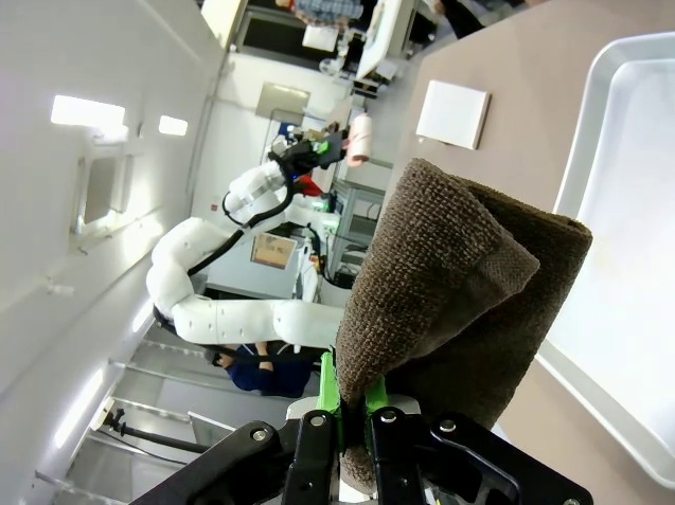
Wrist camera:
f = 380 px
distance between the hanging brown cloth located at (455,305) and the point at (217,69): 6.0 m
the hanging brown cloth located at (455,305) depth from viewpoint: 0.1 m
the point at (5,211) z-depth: 1.6 m
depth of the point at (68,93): 1.9 m
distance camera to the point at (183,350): 4.4 m
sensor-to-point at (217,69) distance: 5.2 m
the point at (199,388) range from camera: 3.8 m
